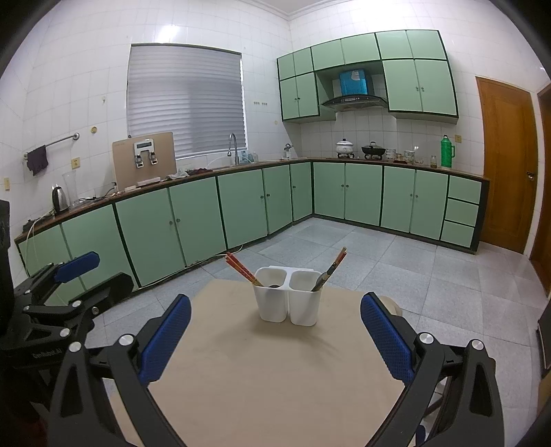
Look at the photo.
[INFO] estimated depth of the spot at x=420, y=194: 5.7 ft
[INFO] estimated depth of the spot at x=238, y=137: 7.7 ft
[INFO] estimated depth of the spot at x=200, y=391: 1.0 ft
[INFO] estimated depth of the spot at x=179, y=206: 4.9 ft
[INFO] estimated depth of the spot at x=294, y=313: 1.5 ft
